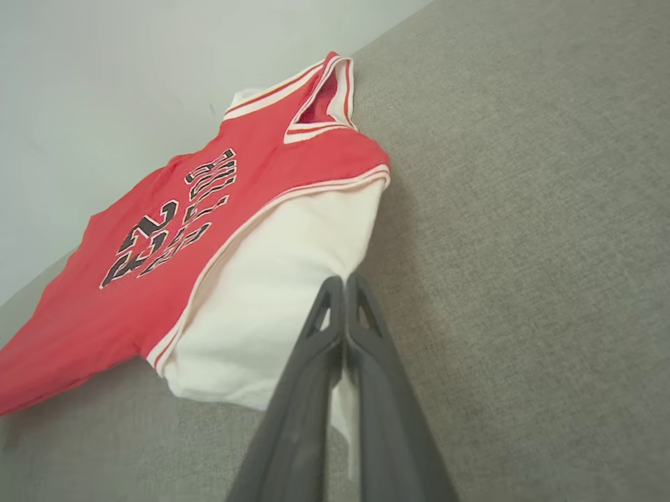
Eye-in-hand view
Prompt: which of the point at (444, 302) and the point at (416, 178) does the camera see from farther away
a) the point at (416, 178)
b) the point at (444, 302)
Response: a

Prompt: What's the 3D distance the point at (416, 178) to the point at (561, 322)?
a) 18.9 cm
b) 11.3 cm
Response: b

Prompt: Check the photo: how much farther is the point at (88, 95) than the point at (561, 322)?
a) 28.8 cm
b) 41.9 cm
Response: b

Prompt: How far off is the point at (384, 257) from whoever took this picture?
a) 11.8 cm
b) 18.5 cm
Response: b

